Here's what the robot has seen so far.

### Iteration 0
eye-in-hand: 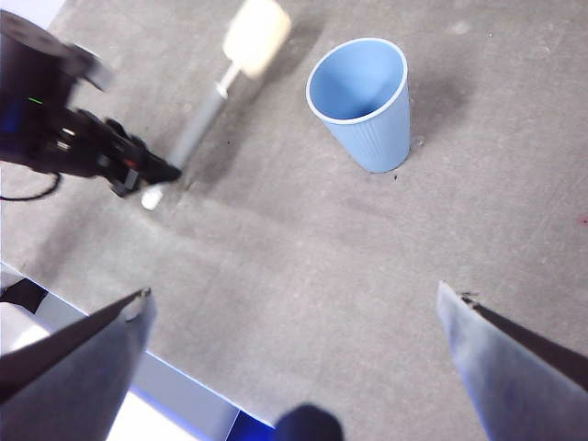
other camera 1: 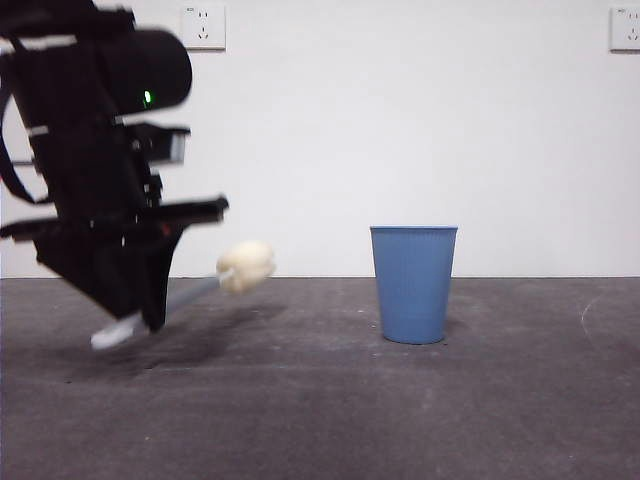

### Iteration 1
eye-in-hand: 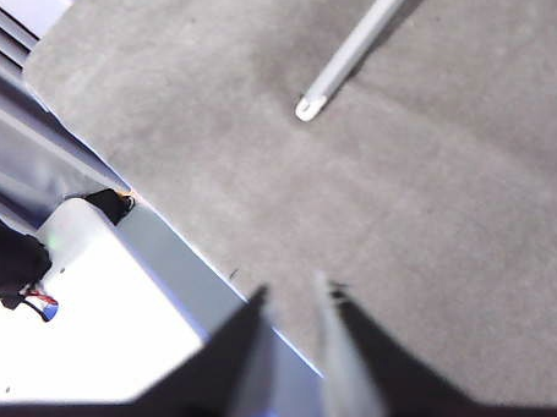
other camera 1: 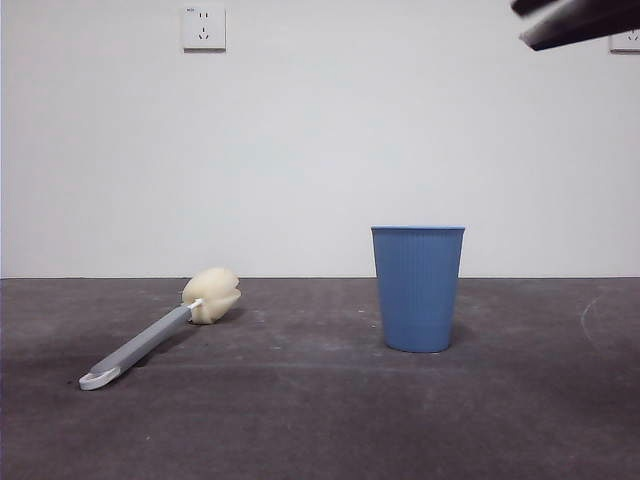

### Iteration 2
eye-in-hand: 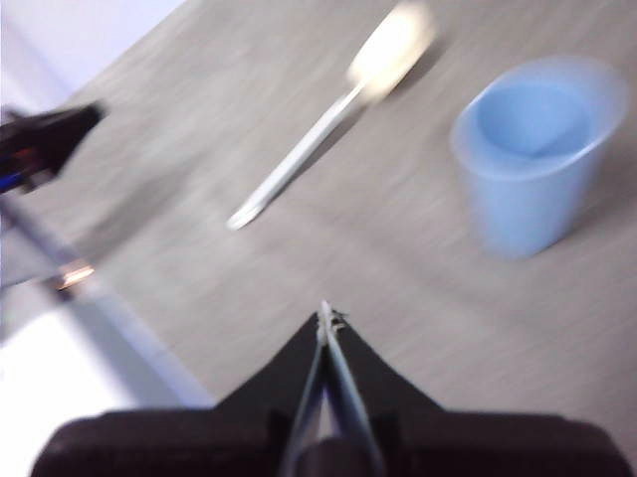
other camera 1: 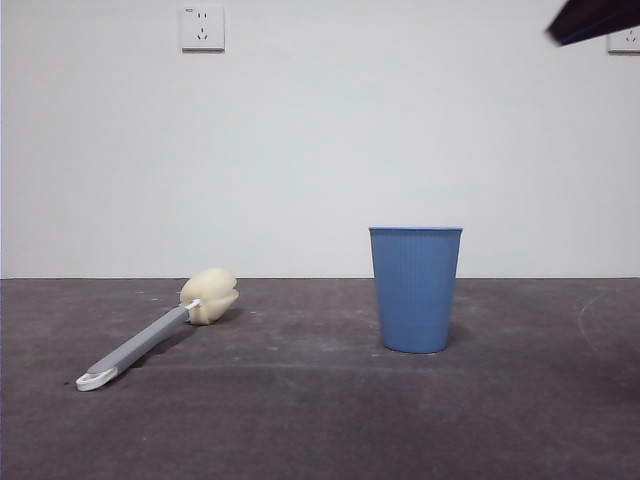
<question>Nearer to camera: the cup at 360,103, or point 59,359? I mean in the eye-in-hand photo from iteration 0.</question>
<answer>That would be point 59,359.</answer>
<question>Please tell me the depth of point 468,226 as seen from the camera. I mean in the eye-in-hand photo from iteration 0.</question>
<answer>I'd estimate 36.1 centimetres.</answer>
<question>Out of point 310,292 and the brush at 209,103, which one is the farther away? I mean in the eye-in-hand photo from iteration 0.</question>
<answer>That's the brush at 209,103.</answer>
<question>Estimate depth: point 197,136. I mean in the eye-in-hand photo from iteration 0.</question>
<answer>I'd say 50.4 centimetres.</answer>
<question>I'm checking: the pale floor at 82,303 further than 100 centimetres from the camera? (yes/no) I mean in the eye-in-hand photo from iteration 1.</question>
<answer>No</answer>
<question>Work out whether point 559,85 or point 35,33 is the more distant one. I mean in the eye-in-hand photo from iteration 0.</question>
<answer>Point 559,85, I'd say.</answer>
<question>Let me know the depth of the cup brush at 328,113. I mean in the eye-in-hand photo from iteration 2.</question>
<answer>Close to 47.5 centimetres.</answer>
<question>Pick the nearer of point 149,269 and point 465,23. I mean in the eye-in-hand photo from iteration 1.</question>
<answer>Looks like point 465,23.</answer>
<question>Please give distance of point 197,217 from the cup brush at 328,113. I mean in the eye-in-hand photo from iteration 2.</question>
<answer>Roughly 17.9 centimetres.</answer>
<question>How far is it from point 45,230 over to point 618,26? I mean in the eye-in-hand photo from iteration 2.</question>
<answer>68.0 centimetres</answer>
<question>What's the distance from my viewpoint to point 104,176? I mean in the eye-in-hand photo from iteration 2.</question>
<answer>I'd say 58.6 centimetres.</answer>
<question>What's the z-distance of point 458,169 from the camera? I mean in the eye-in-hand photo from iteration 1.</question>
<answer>34.5 centimetres, roughly.</answer>
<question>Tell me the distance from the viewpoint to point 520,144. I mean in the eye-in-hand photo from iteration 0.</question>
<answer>Close to 37.1 centimetres.</answer>
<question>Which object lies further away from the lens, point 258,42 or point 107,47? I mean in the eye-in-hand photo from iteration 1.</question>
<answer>Point 107,47 is further.</answer>
